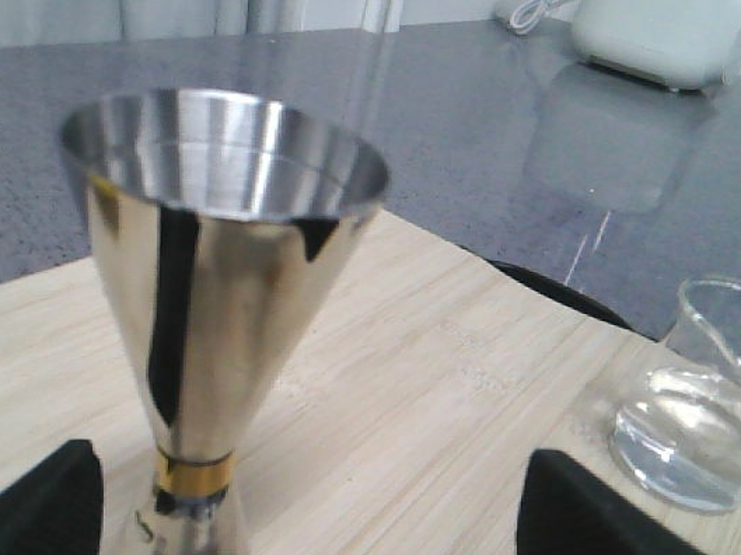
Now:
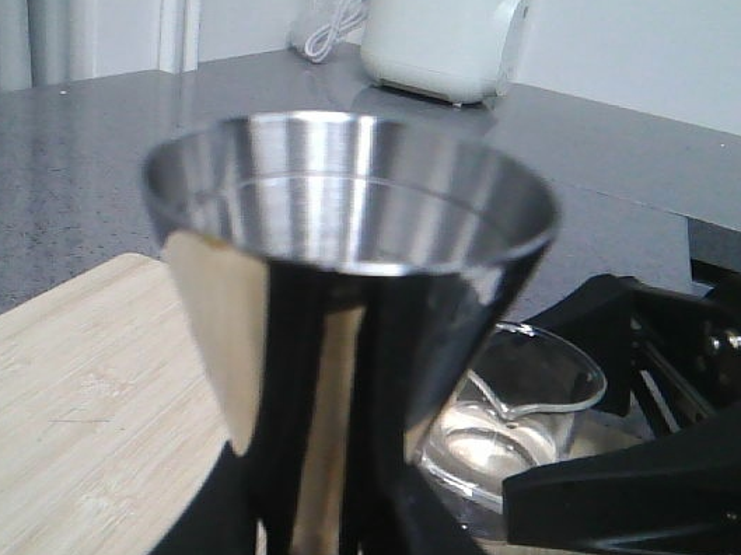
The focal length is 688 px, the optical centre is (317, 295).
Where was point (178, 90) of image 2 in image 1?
[378, 49]
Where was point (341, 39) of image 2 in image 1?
[551, 13]
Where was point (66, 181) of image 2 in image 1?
hidden
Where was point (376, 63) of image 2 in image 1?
[586, 39]
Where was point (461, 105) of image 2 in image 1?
[678, 91]
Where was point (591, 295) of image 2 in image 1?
moved
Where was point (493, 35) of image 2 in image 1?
[728, 16]
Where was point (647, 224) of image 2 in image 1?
out of view
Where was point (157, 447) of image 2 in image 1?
[345, 353]
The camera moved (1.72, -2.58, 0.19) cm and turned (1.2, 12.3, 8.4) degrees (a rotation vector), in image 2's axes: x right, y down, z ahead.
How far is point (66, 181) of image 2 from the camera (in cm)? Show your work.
In image 1: hidden, so can't triangulate
Depth by eye ≈ 50.6 cm
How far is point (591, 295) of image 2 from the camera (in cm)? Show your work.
In image 1: it moved, so can't triangulate
Depth by eye ≈ 26.6 cm
